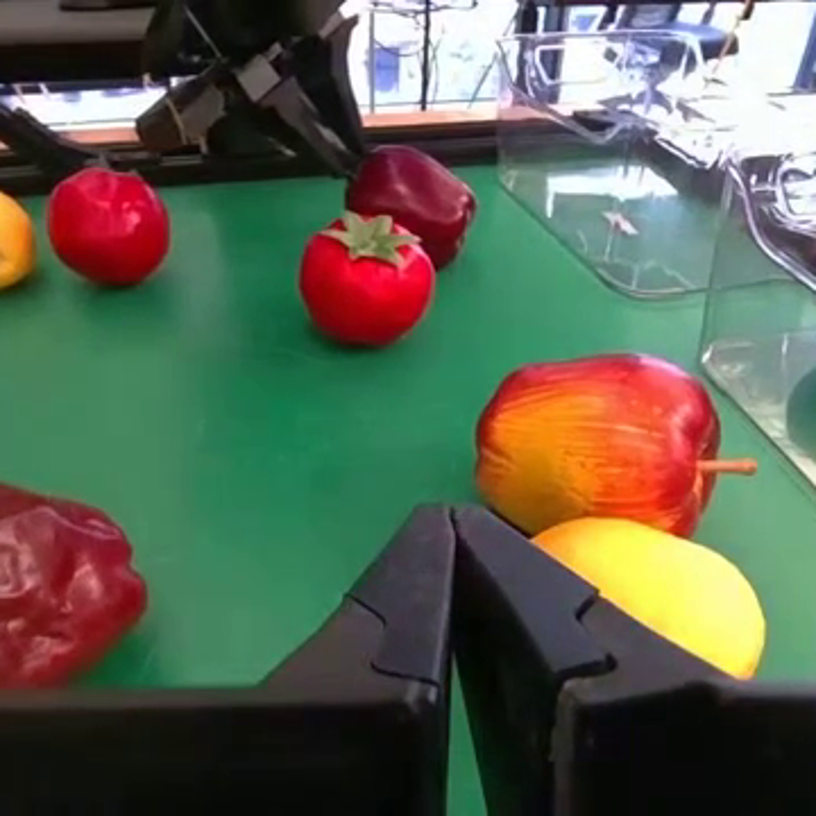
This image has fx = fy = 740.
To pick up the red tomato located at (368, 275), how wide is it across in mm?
67 mm
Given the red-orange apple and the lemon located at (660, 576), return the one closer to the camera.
the lemon
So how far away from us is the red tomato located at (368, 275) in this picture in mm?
372 mm
